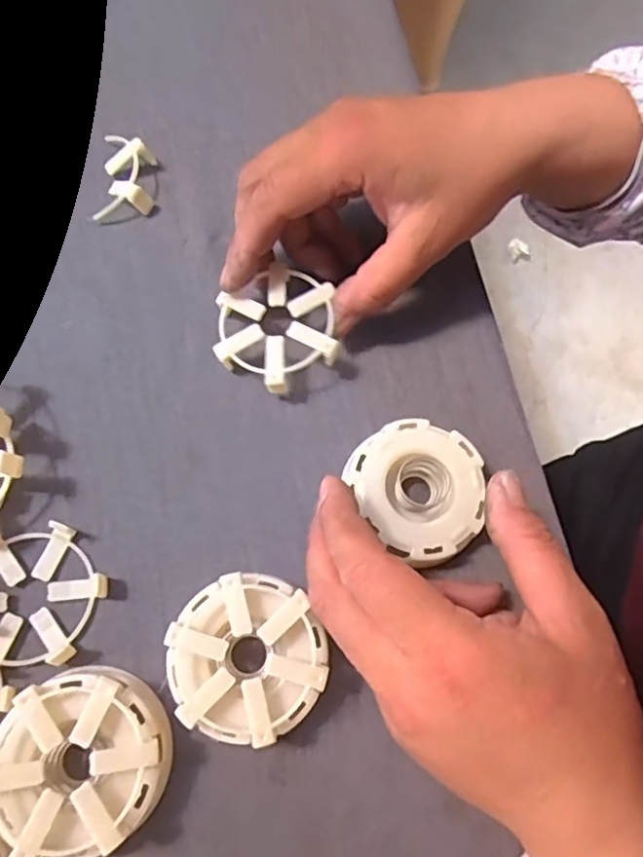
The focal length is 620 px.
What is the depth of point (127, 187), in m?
0.325
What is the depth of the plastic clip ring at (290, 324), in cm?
29.9
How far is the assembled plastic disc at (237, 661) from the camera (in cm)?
25.2
